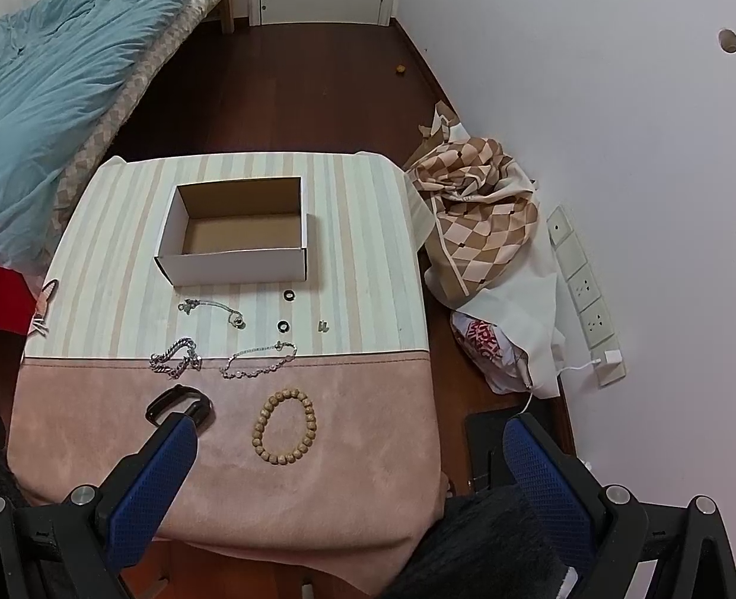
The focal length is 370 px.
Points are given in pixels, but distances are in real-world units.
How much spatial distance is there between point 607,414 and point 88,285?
101.8 centimetres

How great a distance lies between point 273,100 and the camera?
4.623 ft

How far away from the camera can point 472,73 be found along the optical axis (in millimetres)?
1169

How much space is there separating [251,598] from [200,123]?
1631mm

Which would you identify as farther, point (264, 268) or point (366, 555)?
point (264, 268)

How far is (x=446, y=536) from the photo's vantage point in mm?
321

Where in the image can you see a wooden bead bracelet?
[286,425]

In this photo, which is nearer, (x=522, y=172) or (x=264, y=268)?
(x=264, y=268)

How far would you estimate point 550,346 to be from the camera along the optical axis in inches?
29.75

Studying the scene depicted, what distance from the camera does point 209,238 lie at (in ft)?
1.572

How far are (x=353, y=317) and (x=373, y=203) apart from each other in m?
0.197

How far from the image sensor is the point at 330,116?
1.383 meters

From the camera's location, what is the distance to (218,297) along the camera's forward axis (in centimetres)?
44.0

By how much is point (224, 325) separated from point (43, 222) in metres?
0.420

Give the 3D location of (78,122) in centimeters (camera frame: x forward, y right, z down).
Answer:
(49.3, -56.9, -36.2)

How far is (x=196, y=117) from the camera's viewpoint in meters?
1.309

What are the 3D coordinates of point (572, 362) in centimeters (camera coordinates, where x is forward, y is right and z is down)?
(79.7, 50.9, 15.1)
